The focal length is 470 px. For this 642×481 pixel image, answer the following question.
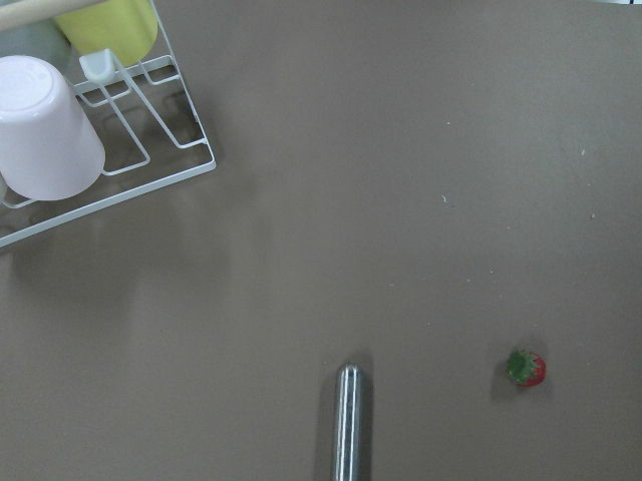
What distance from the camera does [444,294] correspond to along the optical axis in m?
0.444

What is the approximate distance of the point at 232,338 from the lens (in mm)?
418

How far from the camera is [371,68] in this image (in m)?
0.510

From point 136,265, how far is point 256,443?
0.192m

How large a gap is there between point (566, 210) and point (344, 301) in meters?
0.249

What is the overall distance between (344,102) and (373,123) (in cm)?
3.9

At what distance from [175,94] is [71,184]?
17.5 centimetres

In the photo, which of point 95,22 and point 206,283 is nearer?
point 95,22

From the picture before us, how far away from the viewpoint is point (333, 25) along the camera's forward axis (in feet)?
1.715

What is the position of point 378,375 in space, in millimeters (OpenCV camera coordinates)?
(51, 119, 419)

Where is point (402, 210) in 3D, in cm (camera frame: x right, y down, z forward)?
(8.1, -3.2, 46.5)

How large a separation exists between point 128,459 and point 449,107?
456 millimetres

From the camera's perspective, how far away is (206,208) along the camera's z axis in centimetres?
45.1

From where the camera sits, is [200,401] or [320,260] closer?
[200,401]

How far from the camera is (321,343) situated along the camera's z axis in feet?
1.386

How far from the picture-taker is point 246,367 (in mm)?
412

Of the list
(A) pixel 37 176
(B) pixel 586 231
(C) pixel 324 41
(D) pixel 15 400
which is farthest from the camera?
(C) pixel 324 41

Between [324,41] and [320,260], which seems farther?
[324,41]

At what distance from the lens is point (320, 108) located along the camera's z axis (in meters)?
0.491

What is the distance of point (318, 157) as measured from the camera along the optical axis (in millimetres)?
475

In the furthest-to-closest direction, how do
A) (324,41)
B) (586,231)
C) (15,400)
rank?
(324,41), (586,231), (15,400)

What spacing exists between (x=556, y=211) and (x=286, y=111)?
0.971ft

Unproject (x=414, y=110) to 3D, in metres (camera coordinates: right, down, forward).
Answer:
(0.100, -0.142, 0.499)
